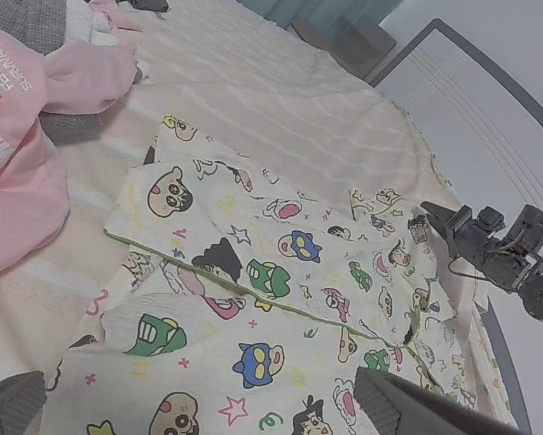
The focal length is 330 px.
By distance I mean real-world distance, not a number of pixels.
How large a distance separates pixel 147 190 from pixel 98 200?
4.2cm

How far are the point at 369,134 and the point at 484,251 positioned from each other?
0.390m

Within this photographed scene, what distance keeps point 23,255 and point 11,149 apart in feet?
0.241

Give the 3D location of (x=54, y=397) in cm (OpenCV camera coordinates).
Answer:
(-11.8, 10.5, 14.6)

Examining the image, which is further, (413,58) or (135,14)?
(413,58)

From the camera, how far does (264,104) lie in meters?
0.581

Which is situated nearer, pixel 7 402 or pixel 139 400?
pixel 7 402

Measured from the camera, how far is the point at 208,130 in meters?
0.419

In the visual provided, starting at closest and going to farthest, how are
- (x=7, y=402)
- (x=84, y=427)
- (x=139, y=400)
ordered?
1. (x=7, y=402)
2. (x=84, y=427)
3. (x=139, y=400)

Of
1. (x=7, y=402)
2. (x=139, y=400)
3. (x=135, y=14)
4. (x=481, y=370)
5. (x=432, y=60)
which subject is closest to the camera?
(x=7, y=402)

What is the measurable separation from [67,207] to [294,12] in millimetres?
1612

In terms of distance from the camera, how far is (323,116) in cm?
72.3

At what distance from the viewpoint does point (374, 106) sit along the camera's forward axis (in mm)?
863

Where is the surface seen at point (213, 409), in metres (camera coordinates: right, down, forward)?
(-0.037, 0.139, 0.215)

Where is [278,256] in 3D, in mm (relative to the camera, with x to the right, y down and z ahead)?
(8, 41, 353)

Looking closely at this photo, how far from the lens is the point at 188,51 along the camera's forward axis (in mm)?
527

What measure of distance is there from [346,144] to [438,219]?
248mm

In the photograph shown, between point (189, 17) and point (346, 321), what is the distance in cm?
67.2

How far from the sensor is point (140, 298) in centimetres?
20.8

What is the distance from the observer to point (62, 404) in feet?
0.484

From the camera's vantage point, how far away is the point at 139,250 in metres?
0.242

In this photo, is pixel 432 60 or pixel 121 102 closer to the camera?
pixel 121 102

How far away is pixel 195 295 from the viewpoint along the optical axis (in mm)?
245
